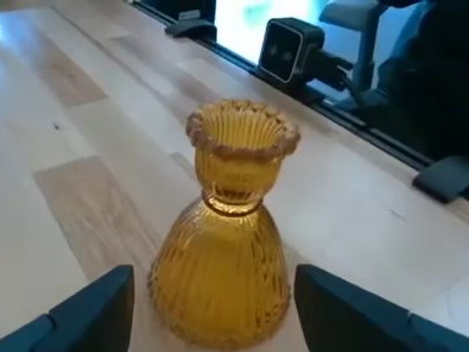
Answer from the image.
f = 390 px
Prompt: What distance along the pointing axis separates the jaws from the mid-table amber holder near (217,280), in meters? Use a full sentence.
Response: Measured along the approach axis, the fingertips are short of the mid-table amber holder near (217,280) by 0.048 m.

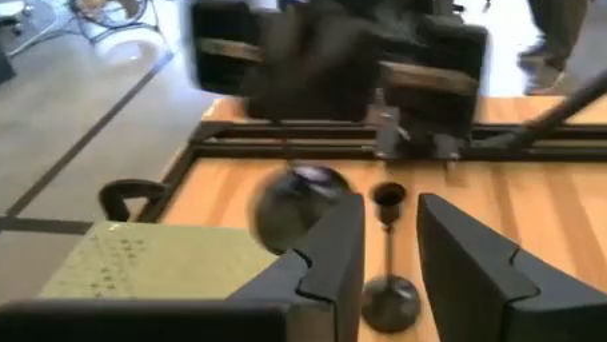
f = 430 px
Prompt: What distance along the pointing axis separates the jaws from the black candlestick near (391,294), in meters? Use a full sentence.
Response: Measured along the approach axis, the fingertips are short of the black candlestick near (391,294) by 0.296 m.

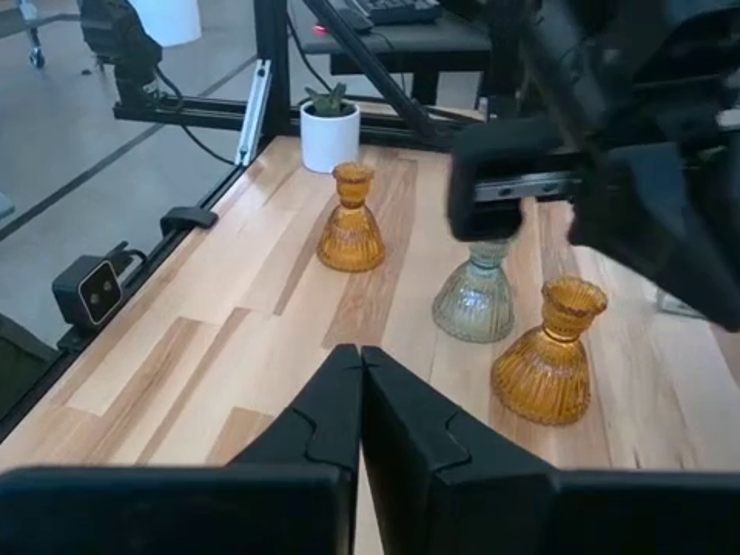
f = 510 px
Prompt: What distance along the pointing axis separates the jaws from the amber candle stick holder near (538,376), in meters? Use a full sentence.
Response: Measured along the approach axis, the fingertips are short of the amber candle stick holder near (538,376) by 0.198 m.

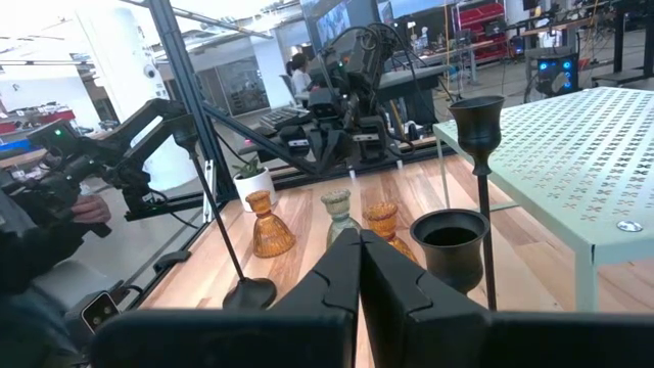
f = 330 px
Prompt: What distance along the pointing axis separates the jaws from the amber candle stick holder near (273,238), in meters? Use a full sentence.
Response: Measured along the approach axis, the fingertips are short of the amber candle stick holder near (273,238) by 0.343 m.

